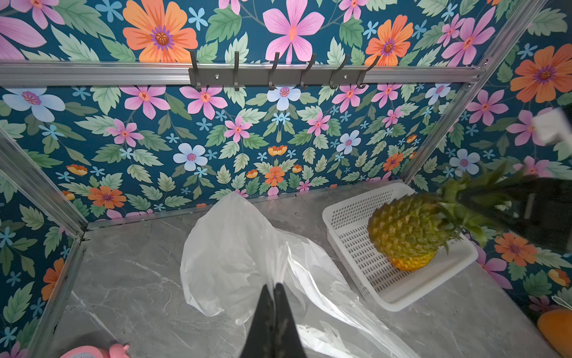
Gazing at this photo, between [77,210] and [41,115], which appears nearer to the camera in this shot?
[41,115]

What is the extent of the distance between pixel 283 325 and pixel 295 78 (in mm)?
462

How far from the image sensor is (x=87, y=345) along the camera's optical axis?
1.245 ft

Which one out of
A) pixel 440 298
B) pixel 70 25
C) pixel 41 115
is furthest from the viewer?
pixel 440 298

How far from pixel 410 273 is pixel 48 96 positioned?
92.4 centimetres

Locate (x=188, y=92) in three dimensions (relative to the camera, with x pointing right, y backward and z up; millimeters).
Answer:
(-196, -446, 182)

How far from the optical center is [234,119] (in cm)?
51.6

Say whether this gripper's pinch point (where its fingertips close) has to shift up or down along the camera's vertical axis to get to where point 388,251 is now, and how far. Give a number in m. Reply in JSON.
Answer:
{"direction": "down", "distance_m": 0.125}

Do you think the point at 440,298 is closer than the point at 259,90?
No

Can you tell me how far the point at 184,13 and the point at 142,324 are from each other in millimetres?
598

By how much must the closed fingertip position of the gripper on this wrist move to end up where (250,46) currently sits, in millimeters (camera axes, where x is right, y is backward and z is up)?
(-54, -317, 308)

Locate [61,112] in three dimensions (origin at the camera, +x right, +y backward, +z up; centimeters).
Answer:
(-44.3, -41.1, 13.0)

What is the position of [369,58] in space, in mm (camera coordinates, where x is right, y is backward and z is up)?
(229, -491, 279)

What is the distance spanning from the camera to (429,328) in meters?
0.49

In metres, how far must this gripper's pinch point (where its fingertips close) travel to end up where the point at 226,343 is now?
0.45

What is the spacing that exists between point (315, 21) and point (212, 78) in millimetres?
237

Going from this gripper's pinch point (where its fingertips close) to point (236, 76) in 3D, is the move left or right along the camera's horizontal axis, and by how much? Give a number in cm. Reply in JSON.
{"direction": "left", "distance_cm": 8.2}

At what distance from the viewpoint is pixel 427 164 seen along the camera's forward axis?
81.1cm

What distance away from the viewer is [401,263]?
0.55m

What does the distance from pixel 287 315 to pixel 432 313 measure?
2.145ft

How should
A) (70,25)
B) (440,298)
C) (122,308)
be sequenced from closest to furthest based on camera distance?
(70,25) < (122,308) < (440,298)

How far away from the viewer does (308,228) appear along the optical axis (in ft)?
2.15

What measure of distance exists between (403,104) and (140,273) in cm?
88.0

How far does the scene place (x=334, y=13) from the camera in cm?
40.7

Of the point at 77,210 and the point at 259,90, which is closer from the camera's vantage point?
the point at 259,90

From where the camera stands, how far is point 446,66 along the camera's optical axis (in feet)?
1.82

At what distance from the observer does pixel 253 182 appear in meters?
0.68
